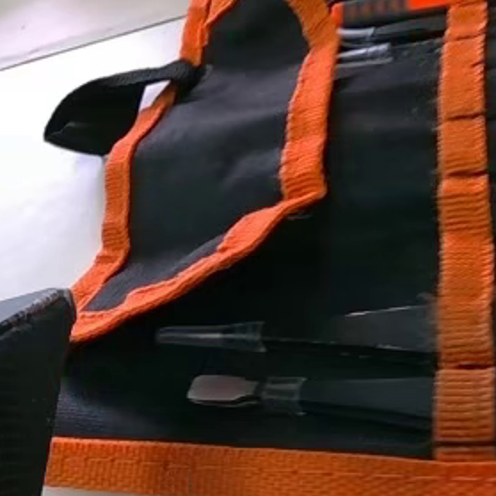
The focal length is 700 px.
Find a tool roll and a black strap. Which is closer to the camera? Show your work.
Tool roll: at (354, 192), depth ≈ 15.1 cm
Black strap: at (96, 112), depth ≈ 21.1 cm
Comparison: 15.1 < 21.1
Closer: tool roll
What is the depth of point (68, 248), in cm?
19.4
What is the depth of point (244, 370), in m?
0.13
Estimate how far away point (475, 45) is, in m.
0.17
